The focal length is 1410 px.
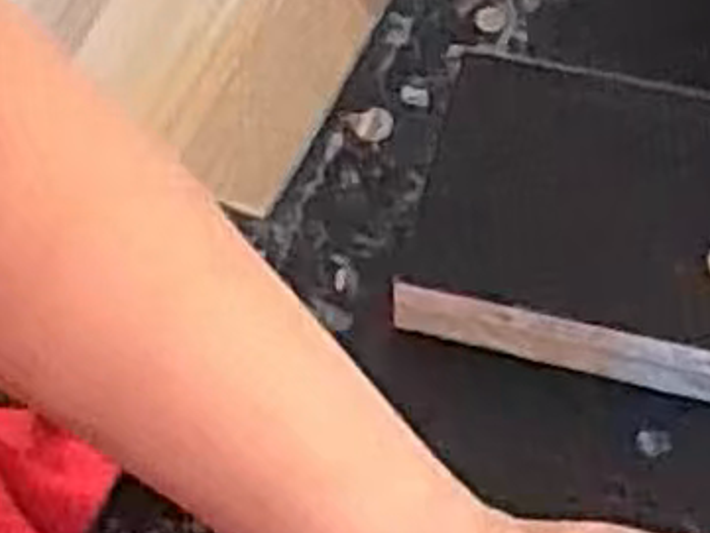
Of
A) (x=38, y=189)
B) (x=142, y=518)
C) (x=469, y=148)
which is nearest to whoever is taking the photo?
(x=38, y=189)

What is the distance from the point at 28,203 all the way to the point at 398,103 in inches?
6.72

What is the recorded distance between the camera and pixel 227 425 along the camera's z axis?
0.352 metres

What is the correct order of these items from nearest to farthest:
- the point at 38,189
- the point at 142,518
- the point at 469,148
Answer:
the point at 38,189
the point at 142,518
the point at 469,148

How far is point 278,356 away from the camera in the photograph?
1.216ft

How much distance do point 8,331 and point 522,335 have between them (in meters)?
0.155

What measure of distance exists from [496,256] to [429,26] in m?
0.100

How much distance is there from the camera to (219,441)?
0.351 metres

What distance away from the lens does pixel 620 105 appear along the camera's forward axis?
45.8 centimetres

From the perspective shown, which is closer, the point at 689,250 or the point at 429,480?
the point at 429,480

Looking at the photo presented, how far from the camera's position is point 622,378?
426 millimetres

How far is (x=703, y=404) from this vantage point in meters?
0.428

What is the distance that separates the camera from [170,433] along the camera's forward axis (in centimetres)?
35.2

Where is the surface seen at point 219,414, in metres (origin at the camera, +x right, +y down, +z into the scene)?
(-0.034, 0.037, 0.351)

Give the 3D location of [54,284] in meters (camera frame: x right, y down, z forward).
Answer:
(-0.074, 0.004, 0.346)

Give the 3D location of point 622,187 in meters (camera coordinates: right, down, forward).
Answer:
(0.084, -0.025, 0.442)

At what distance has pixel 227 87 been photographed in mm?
817

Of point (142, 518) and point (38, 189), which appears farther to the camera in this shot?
point (142, 518)

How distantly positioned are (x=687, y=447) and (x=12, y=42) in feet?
0.744

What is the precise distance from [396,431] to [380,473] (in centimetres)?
1.5

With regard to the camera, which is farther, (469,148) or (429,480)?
(469,148)

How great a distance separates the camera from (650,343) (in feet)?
1.341
